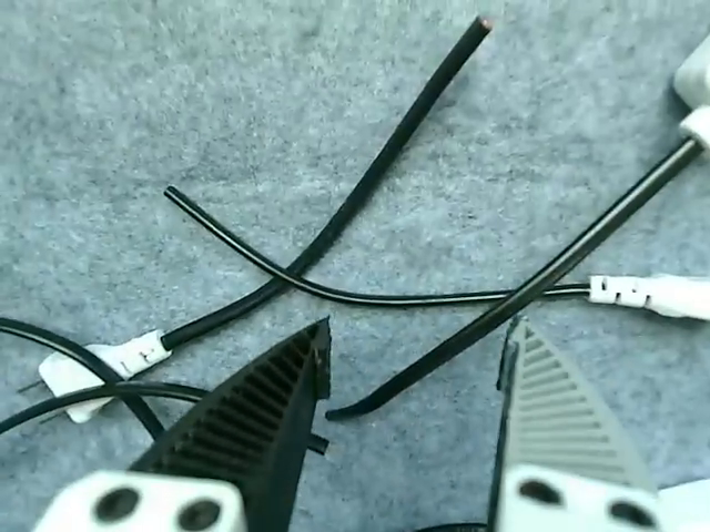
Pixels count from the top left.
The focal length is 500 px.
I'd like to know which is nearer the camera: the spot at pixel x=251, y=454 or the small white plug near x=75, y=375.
It looks like the spot at pixel x=251, y=454 is nearer.
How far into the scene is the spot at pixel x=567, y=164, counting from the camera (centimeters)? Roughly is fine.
Around 14 centimeters.
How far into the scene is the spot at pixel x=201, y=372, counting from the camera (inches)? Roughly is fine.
7 inches from the camera.
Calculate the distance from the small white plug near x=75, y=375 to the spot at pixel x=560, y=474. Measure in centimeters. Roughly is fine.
It's about 14 centimeters.
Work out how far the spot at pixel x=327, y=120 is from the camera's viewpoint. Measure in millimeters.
140 millimeters.
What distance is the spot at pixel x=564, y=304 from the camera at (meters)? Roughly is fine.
The camera is 0.15 meters from the spot at pixel x=564, y=304.
